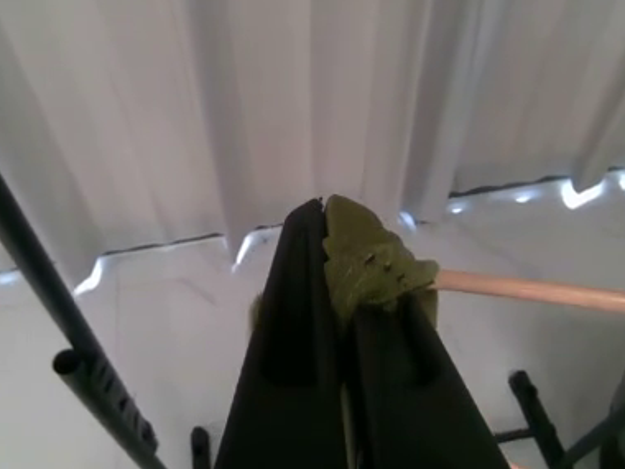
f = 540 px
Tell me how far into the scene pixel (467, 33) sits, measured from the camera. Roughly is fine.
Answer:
~42 inches.
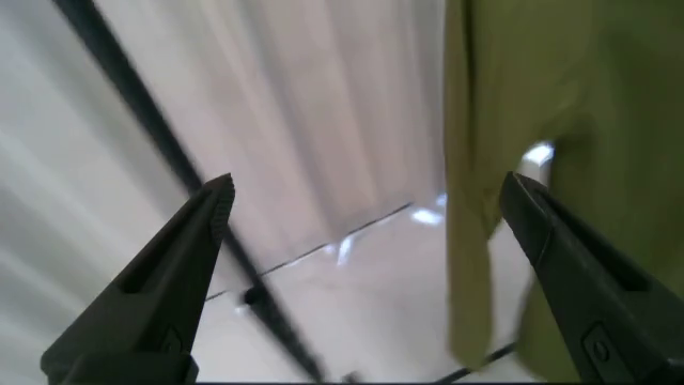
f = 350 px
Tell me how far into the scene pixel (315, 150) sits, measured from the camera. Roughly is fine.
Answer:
~46 inches.
